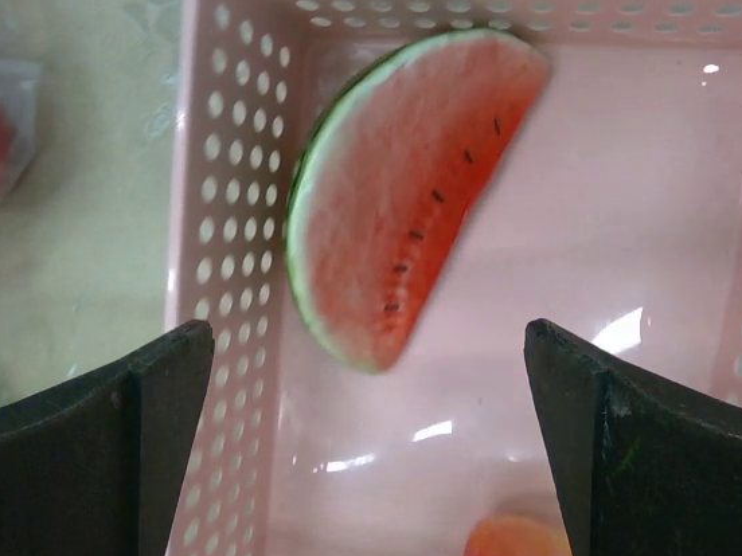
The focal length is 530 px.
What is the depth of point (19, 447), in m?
0.07
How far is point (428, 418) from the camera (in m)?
0.24
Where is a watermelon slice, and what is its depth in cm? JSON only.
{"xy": [399, 157], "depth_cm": 19.7}
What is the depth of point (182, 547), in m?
0.21
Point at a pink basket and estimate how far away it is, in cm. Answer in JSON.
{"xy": [633, 224], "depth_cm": 21.5}
